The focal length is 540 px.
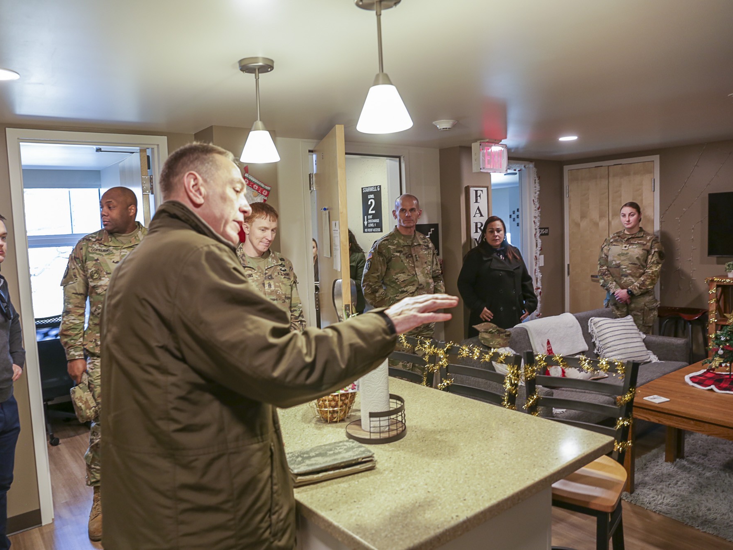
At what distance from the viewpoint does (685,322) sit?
18.3ft

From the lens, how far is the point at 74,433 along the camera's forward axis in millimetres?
4326

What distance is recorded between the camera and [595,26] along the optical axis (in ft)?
6.39

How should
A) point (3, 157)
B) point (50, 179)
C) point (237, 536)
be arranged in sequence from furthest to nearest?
point (50, 179) → point (3, 157) → point (237, 536)

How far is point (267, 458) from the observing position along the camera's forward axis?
1059 millimetres

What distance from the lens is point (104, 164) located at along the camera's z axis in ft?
18.7

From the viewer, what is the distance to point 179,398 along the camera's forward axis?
98cm

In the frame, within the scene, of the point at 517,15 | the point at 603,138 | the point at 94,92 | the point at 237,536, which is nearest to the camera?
the point at 237,536

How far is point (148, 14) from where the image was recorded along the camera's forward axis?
1621 mm

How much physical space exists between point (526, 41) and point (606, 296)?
4387 mm

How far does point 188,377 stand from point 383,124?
3.48 feet

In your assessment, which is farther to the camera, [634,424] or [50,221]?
[50,221]

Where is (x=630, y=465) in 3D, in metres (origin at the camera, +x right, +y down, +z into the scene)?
(1.44, 1.04, 2.96)

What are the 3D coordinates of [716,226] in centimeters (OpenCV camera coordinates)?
(347, -48, 542)

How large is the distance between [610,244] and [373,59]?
3958 mm

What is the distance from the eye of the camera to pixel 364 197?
18.1ft

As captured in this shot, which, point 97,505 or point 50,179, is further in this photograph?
point 50,179

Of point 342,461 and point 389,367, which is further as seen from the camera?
point 389,367

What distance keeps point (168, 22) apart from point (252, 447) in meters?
1.38

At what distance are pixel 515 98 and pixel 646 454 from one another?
7.74ft

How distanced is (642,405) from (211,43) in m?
2.76

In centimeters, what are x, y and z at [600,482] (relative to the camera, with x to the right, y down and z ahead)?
(80, 71, 185)

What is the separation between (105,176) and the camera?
6.07m
